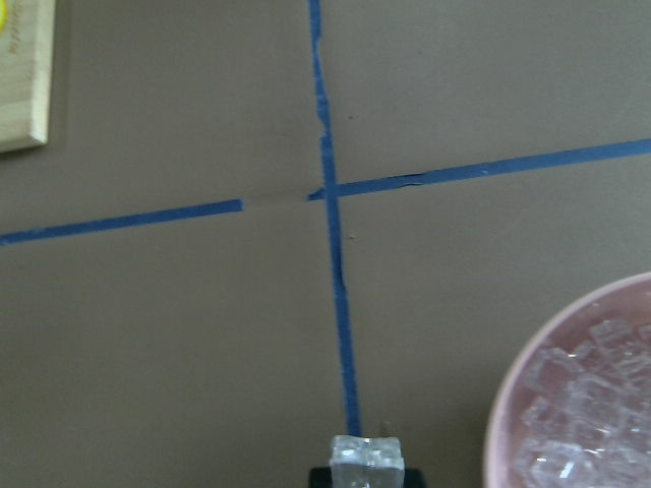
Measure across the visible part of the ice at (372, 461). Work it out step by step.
True span ≈ 2.3 cm
Edges: (331, 461), (403, 461)
Span in the image = 403 − 331 = 72 px
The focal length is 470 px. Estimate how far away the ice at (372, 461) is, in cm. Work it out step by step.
Distance = focal length × true span ÷ span in the image = 470 × 2.3 ÷ 72 = 15.0 cm
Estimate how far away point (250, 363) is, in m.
0.350
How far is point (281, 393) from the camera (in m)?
0.342
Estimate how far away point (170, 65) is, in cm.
41.5
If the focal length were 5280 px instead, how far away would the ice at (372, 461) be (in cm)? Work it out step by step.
Distance = focal length × true span ÷ span in the image = 5280 × 2.3 ÷ 72 = 168.7 cm
